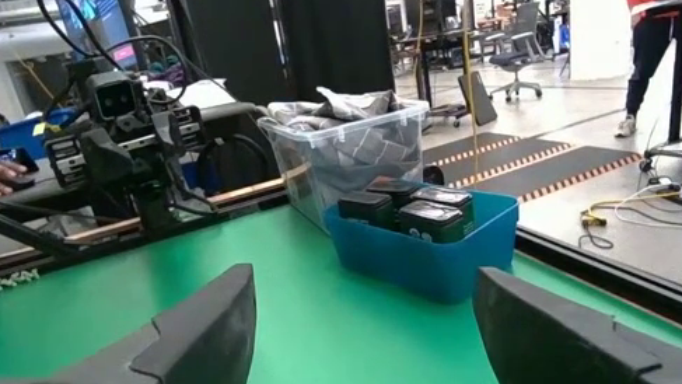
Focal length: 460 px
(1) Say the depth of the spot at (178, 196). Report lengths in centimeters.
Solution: ~78.4 cm
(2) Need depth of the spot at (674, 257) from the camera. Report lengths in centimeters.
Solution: ~190.2 cm
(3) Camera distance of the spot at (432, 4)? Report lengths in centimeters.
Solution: ~444.0 cm
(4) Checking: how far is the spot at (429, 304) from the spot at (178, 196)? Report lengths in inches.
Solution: ~20.4 in
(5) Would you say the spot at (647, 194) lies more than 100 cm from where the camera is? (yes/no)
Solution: yes
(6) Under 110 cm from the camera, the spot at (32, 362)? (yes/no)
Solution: yes
